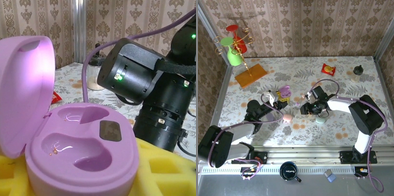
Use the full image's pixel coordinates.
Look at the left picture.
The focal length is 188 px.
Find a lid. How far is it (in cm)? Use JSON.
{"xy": [14, 102], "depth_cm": 7.3}
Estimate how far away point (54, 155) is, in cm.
6.5
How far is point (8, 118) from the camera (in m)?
0.07
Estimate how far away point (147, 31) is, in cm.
72.2
